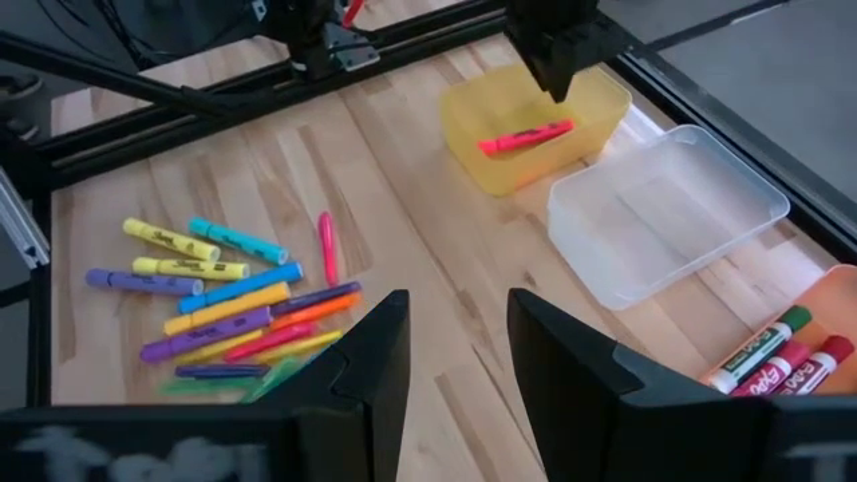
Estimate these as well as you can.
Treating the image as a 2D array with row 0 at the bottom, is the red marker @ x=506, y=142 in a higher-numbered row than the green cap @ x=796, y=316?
yes

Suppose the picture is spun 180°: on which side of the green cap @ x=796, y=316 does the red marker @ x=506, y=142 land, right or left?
right

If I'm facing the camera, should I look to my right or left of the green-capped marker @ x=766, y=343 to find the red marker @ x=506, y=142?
right

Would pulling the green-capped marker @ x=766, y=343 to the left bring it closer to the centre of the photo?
yes

